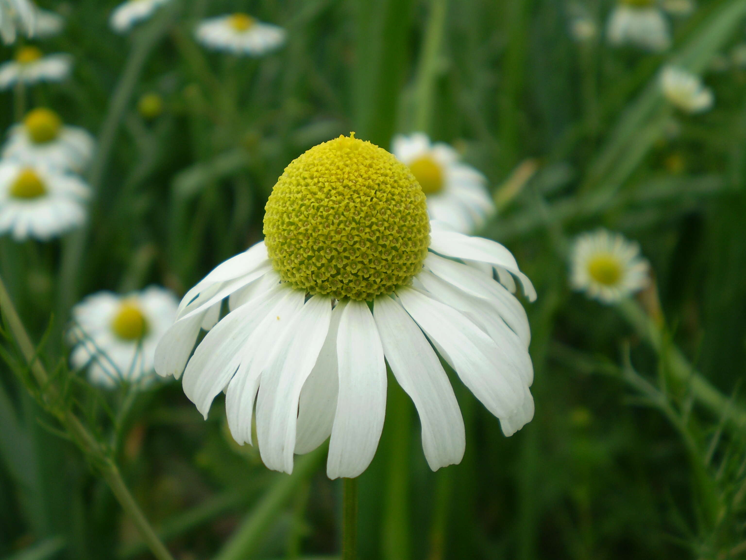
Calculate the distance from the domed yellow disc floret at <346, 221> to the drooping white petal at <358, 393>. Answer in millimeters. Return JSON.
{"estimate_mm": 11}
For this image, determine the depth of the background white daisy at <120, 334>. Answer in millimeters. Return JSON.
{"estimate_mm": 126}
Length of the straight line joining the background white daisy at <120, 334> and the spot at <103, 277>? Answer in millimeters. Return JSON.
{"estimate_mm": 33}
